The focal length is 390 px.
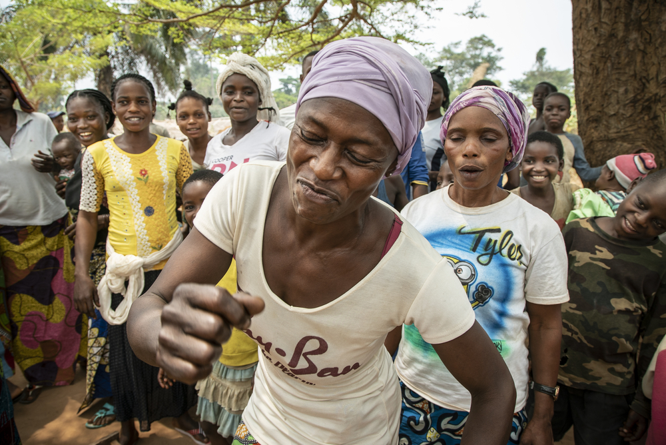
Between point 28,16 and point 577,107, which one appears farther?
point 28,16

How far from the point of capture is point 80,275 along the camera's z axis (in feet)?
8.57

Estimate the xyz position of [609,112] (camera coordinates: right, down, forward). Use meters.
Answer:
(2.91, -1.16, 4.07)

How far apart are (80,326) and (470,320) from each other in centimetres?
361

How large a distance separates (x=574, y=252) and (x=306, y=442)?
6.01ft

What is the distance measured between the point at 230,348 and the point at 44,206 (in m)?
2.26

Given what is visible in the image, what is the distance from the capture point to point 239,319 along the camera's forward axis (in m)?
0.64

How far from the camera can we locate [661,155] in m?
4.02

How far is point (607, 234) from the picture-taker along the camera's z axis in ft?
6.98

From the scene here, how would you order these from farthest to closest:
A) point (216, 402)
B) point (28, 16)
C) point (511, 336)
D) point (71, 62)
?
point (71, 62) → point (28, 16) → point (216, 402) → point (511, 336)

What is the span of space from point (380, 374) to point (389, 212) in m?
0.59

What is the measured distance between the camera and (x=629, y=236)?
2057 mm

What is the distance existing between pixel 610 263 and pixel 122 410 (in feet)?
10.5

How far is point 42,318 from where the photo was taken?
130 inches

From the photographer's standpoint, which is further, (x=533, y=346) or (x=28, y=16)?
(x=28, y=16)

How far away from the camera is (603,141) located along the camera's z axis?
4.19m

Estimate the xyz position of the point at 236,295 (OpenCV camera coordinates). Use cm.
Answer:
(-17, 13, 68)

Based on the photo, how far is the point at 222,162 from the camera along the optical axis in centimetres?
274

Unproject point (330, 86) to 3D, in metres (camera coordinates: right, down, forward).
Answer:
(-0.01, -0.34, 0.98)

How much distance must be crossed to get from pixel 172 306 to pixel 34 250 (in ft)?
11.2

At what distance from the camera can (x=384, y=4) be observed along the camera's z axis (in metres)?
6.86

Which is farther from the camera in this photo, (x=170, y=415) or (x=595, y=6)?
(x=595, y=6)

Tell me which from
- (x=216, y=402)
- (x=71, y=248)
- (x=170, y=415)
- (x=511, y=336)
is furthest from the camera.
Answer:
(x=71, y=248)
